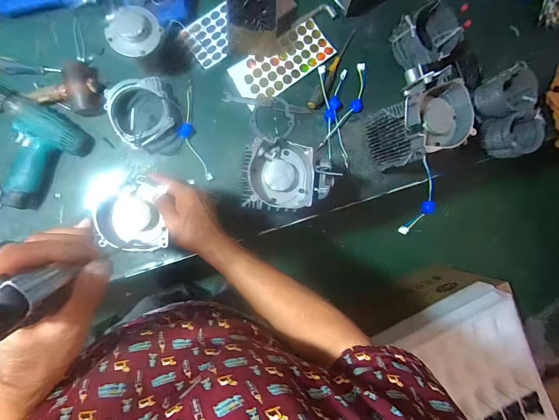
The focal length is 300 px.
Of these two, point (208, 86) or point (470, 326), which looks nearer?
point (208, 86)

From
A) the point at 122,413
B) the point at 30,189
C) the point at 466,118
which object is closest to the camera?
the point at 122,413

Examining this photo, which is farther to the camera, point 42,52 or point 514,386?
point 514,386

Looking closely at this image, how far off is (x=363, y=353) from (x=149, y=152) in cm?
57.7

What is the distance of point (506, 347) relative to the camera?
941 millimetres

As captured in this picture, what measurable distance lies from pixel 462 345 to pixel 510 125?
66.4 cm

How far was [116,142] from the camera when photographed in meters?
0.64

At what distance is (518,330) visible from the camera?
0.95 meters

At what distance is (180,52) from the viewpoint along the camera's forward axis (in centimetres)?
65.4

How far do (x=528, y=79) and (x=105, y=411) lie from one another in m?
0.96

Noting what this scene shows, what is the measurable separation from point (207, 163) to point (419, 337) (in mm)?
826

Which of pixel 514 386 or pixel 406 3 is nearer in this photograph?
pixel 406 3

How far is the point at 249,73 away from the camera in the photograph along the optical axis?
676mm

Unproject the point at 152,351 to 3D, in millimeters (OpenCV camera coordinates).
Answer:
(-128, 141, 288)

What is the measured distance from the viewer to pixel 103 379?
0.25m

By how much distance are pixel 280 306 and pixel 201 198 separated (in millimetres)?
196

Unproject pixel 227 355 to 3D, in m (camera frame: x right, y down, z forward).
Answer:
(-0.047, 0.130, 0.259)

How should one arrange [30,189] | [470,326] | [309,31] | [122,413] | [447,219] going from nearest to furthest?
[122,413] < [30,189] < [309,31] < [470,326] < [447,219]

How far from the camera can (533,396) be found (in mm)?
959

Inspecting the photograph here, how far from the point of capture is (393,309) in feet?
4.91

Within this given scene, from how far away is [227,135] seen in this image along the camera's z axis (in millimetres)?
681

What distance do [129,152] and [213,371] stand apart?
1.851 ft

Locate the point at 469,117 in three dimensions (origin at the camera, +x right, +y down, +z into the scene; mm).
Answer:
(331, -162, 535)
